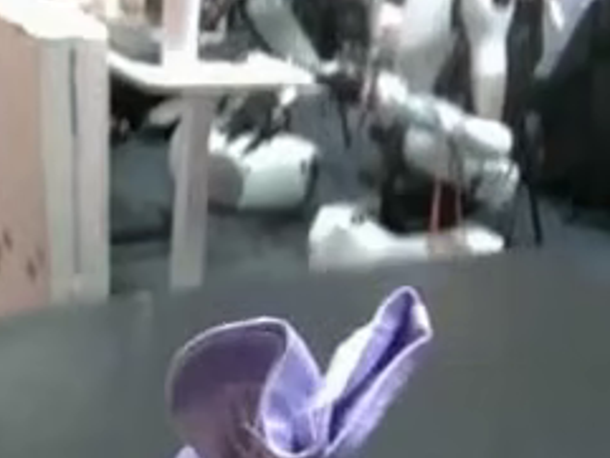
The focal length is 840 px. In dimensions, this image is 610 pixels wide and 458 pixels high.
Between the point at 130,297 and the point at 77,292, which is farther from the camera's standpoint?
the point at 77,292

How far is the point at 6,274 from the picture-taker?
167.2cm

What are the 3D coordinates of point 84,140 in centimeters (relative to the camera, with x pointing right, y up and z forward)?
(-35.6, 14.0, 135.1)

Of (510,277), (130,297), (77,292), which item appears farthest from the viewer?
(77,292)

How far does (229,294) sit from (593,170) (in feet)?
8.817

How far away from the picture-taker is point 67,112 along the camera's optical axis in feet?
4.349

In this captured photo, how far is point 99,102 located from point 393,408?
2.998 ft

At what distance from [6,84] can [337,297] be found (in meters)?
0.966

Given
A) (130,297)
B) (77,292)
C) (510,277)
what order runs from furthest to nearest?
(77,292)
(510,277)
(130,297)

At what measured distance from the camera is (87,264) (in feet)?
4.675

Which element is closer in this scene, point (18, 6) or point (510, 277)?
point (510, 277)

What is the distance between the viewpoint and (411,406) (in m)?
0.602

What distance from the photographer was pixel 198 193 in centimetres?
171.6

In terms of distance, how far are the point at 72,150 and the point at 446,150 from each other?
43.43 inches

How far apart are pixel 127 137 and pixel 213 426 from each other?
3717 millimetres

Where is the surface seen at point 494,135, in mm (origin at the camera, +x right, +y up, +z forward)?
(453, 220, 2033)

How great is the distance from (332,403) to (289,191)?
9.458 ft

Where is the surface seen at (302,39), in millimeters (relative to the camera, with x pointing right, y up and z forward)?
(-12, 673, 3064)

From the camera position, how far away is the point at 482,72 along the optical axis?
2.104 m

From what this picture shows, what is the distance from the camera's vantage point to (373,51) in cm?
212.6

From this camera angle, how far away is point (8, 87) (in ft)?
4.802

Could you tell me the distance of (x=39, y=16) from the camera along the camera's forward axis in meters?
1.385
